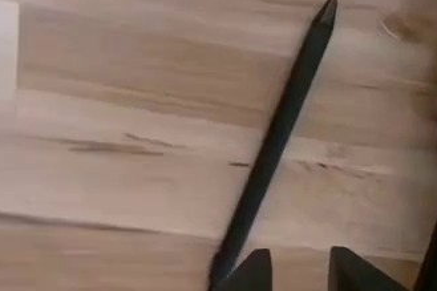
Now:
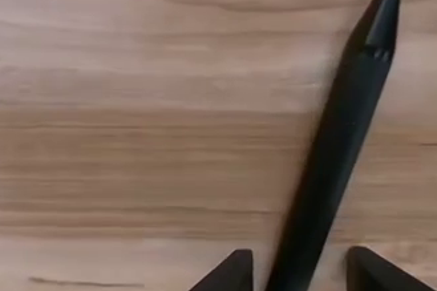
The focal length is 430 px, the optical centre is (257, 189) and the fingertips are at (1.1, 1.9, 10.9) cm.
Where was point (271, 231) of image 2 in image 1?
[262, 124]
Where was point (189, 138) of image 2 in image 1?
[228, 62]
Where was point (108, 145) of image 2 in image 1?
[188, 60]
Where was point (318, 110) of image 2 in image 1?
[293, 57]
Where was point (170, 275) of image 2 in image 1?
[203, 143]
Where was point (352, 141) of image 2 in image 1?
[307, 80]
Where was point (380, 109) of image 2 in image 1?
[323, 61]
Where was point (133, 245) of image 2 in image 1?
[187, 120]
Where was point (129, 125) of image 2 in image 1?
[201, 51]
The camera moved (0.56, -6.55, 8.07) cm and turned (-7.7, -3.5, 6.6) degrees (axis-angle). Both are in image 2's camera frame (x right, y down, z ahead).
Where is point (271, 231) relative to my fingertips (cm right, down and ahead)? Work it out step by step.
Same point in image 1: (262, 124)
Lens distortion: small
With the camera's turn undone = (262, 124) rotated by (7.7, 3.5, -6.6) degrees = (278, 62)
Disparity in y = 62 − 231 = -169 px
Pixels from centre = 62 − 189 = -127 px
Depth = (focal length × move down − pixels from centre × move ahead) ÷ disparity = (430 × (-6.55) − (-127) × 8.07) ÷ (-169) = (-2816.5 − (-1024.89)) ÷ (-169) = -1791.61 ÷ (-169) = 10.6 cm
Right of the camera = (x − centre x) × depth ÷ focal length = (271 − 257) × 10.6 ÷ 430 = 0.3 cm
Down from the camera = (y − centre y) × depth ÷ focal length = (231 − 189) × 10.6 ÷ 430 = 1.0 cm
From the fingertips = (right, down, depth) − fingertips = (0.3, 1.0, 10.6) − (1.1, 1.9, 10.9) = (-0.8, -0.9, -0.3) cm
Between the fingers? yes
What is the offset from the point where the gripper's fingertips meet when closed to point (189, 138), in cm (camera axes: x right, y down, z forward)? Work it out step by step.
Same point in image 1: (228, 62)
Lens distortion: small
With the camera's turn undone = (228, 62) rotated by (7.7, 3.5, -6.6) degrees = (235, 0)
Disparity in y = 0 − 138 = -138 px
Pixels from centre = 0 − 189 = -189 px
Depth = (focal length × move down − pixels from centre × move ahead) ÷ disparity = (430 × (-6.55) − (-189) × 8.07) ÷ (-138) = (-2816.5 − (-1525.23)) ÷ (-138) = -1291.27 ÷ (-138) = 9.4 cm
Right of the camera = (x − centre x) × depth ÷ focal length = (189 − 257) × 9.4 ÷ 430 = -1.5 cm
Down from the camera = (y − centre y) × depth ÷ focal length = (138 − 189) × 9.4 ÷ 430 = -1.1 cm
From the fingertips = (right, down, depth) − fingertips = (-1.5, -1.1, 9.4) − (1.1, 1.9, 10.9) = (-2.6, -3.0, -1.5) cm
Between the fingers? no
